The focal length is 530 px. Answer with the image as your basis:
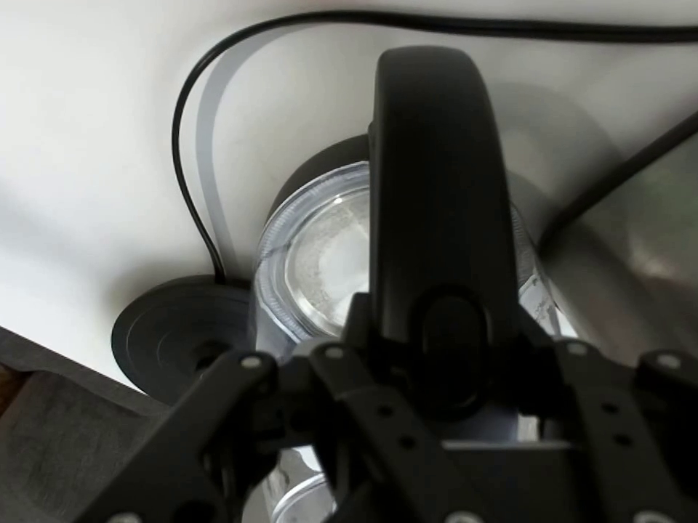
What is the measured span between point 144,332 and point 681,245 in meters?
0.313

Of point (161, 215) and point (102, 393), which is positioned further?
point (102, 393)

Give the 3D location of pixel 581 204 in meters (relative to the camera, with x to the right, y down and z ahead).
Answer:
(0.132, -0.033, 0.307)

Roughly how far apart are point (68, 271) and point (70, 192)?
65mm

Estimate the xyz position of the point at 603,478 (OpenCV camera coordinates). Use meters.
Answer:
(0.037, 0.032, 0.078)

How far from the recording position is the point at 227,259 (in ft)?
1.124

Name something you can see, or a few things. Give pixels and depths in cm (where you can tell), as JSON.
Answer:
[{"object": "thin black cord", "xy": [176, 138]}, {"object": "black plastic handle", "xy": [440, 203], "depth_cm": 14.1}]

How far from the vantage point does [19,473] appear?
33.00 inches

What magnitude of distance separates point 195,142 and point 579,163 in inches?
8.35

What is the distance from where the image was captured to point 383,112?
0.159 metres

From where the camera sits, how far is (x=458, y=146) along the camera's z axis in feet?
0.488

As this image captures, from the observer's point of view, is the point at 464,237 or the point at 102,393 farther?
the point at 102,393

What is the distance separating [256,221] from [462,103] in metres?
0.190

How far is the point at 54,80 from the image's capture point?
0.263 metres

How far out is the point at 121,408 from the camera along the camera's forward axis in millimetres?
977

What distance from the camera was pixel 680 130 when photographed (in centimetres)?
27.9

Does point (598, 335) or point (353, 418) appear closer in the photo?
point (353, 418)

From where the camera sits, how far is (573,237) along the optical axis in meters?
0.297
